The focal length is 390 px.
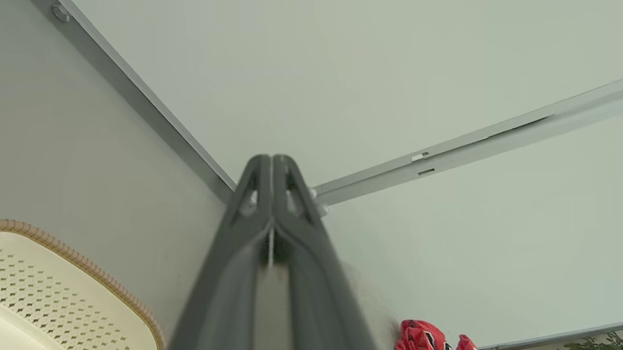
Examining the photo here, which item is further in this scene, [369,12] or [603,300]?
[603,300]

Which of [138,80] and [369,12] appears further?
[138,80]

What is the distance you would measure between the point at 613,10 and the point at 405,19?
12.83 inches

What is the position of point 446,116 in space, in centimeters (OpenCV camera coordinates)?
(25.9, -11.5, 78.6)

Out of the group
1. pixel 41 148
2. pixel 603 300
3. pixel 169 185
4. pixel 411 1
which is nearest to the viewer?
pixel 41 148

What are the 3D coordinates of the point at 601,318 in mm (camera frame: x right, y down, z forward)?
(922, 458, 1370)

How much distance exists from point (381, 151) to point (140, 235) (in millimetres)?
508

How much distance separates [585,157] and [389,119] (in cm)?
42.7

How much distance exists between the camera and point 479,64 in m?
0.709

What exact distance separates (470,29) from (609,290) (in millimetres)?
1020

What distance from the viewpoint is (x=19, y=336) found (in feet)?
1.441

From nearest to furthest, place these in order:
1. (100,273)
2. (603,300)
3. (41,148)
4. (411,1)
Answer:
(100,273)
(41,148)
(411,1)
(603,300)

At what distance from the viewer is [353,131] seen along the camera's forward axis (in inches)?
31.67

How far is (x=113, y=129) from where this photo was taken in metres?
0.698

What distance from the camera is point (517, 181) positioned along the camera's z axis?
91.9 centimetres

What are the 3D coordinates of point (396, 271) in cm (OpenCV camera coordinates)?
(23.6, 27.2, 116.3)

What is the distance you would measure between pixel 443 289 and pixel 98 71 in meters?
1.096

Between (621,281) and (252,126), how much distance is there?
114.8cm

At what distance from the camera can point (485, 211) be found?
987 millimetres

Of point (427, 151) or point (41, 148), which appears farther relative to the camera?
point (427, 151)

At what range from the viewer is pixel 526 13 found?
0.643 metres

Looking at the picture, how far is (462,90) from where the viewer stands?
0.744m

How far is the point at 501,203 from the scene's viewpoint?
96.7cm
